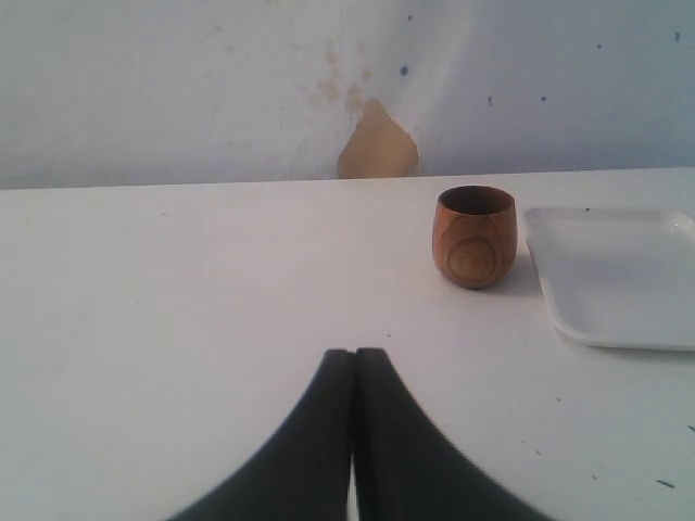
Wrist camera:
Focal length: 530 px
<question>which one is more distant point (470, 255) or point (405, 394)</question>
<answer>Point (470, 255)</answer>
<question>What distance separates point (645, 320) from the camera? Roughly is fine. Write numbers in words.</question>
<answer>Forty-three centimetres</answer>
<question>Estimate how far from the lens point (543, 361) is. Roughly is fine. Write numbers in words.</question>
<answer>Thirty-nine centimetres</answer>
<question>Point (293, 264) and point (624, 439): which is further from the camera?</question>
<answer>Point (293, 264)</answer>
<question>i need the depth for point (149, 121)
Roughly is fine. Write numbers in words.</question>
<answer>Seventy-three centimetres</answer>
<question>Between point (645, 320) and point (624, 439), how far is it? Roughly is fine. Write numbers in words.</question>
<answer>Thirteen centimetres</answer>
